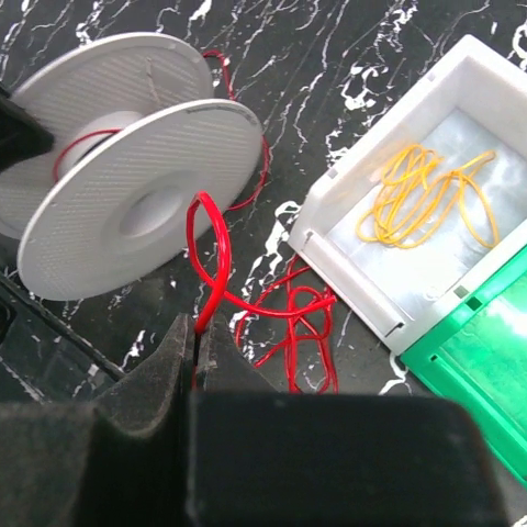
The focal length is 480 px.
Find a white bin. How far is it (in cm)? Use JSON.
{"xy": [475, 109], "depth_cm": 35.0}
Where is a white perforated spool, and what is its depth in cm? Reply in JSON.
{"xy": [107, 227], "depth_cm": 30.7}
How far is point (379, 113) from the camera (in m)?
0.398
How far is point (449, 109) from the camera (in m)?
0.362
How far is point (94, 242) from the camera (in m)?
0.311
